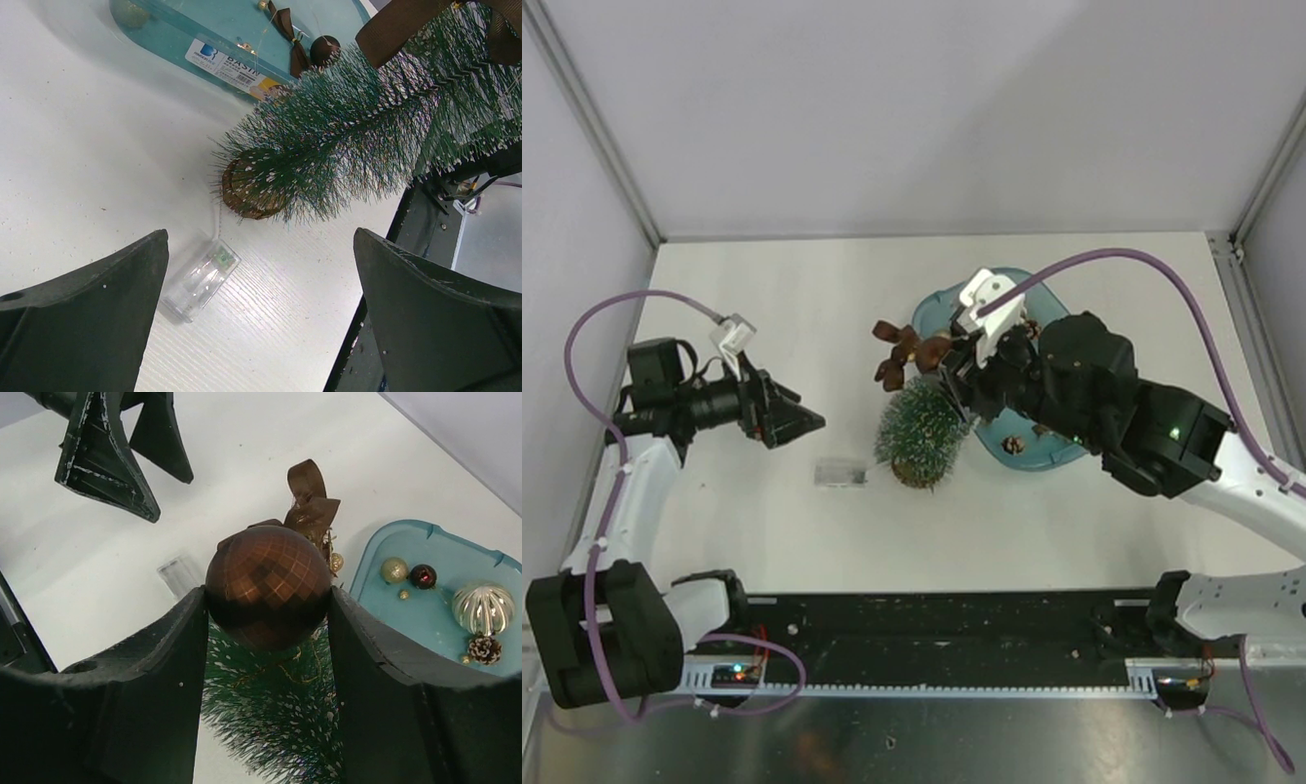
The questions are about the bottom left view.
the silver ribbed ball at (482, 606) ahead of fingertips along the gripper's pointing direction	0.172 meters
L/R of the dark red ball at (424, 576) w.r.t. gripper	Right
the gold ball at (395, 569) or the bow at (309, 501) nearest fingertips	The bow
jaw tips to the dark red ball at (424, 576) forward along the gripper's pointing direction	0.230 meters
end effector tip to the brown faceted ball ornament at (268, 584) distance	0.019 meters
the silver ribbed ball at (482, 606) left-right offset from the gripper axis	Right 0.273 meters
